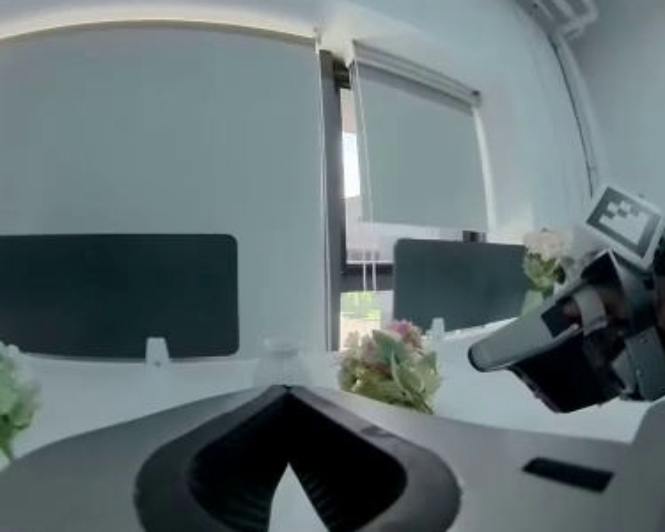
depth at the spot at (x=52, y=288) (centimeters): 33.1
farther from camera (the spot at (x=266, y=380) vs the spot at (x=406, y=112)): spot at (x=406, y=112)
the spot at (x=298, y=367) depth value (centimeters): 24.5
nearer of the spot at (x=479, y=344) and the spot at (x=77, y=68): spot at (x=479, y=344)
distance from camera to the spot at (x=162, y=211) (centimeters): 56.2
the spot at (x=266, y=380) to the spot at (x=77, y=68) straight line (centimeters): 94.9
